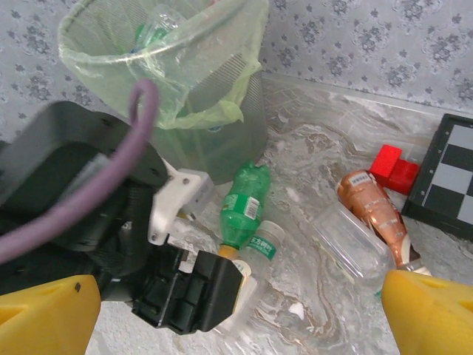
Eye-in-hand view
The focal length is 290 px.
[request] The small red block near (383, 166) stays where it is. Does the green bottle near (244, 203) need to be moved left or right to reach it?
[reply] right
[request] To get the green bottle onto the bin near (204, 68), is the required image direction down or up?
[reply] up
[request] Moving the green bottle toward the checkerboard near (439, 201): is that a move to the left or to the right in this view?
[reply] right
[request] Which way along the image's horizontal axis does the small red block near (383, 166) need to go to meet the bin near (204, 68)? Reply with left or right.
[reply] left
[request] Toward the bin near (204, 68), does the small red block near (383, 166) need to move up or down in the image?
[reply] up
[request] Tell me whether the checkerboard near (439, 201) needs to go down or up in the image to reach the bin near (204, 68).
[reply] up
